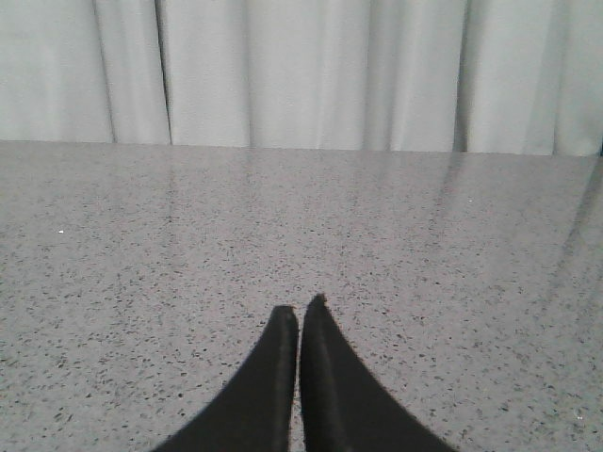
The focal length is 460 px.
Question: Which of the spot at 225,269 or the spot at 473,65 is the shorter distance from the camera?
Answer: spot at 225,269

Question: From the camera, how far is the spot at 525,265 (centimetres)?
Answer: 35.8

Question: When you look at this picture and think about how far things are from the camera, which would you say is nearer, the spot at 529,70 or the spot at 89,290?
Answer: spot at 89,290

Question: Estimate the real-world distance between the spot at 473,65 and the spot at 496,37. [centimetres]
Answer: 4.3

Question: The spot at 579,154 — depth (centimetres)?
Answer: 73.4

